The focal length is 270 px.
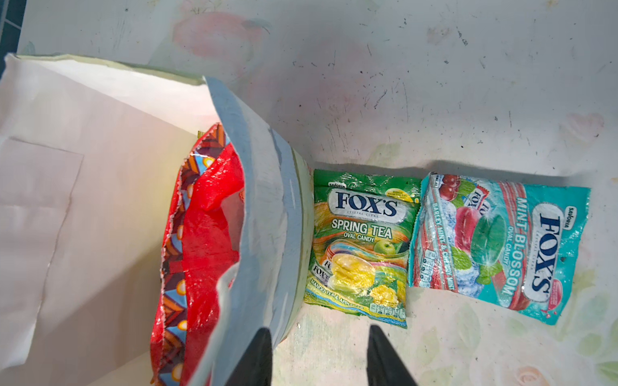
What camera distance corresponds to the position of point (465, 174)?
1.065 feet

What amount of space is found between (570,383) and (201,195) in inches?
15.98

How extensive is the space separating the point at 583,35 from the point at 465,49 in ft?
0.411

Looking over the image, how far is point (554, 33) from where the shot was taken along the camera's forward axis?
314mm

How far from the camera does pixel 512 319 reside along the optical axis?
0.299 m

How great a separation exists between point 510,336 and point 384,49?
14.18 inches

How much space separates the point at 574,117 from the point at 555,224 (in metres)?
0.125

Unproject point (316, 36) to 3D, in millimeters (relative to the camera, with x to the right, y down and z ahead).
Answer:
(12, -216, 392)

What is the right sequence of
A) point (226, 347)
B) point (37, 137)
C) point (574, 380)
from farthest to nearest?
1. point (574, 380)
2. point (37, 137)
3. point (226, 347)

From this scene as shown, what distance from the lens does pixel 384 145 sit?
351 millimetres

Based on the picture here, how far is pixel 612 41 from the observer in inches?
11.77

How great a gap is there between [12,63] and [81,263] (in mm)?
137

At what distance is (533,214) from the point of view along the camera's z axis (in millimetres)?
277

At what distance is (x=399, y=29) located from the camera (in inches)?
14.25

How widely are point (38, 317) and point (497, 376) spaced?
425mm

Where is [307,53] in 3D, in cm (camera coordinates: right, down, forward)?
(-0.2, -19.1, 39.3)

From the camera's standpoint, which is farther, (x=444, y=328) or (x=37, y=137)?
(x=444, y=328)

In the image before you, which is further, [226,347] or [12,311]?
[12,311]

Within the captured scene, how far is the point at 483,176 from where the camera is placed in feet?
1.049

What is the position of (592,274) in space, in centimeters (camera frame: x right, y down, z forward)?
(30.4, 8.1, 28.4)

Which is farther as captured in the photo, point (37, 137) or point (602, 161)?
point (602, 161)

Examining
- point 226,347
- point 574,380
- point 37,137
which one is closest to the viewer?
point 226,347

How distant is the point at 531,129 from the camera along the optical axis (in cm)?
31.1
